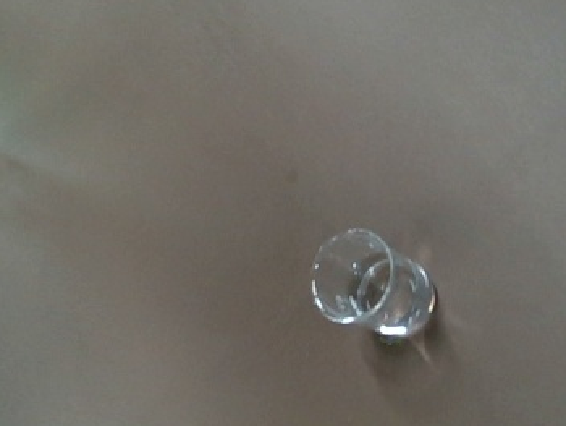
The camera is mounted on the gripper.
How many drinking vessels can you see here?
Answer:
There is just one.
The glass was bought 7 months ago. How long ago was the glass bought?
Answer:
7 months ago.
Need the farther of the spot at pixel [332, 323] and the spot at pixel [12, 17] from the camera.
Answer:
The farther one is the spot at pixel [12, 17].
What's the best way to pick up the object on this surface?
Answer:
Gently, by its sides, without squeezing hard.
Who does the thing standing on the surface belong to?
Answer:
I can't tell who owns it from a photo.
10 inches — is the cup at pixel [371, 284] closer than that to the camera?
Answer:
no
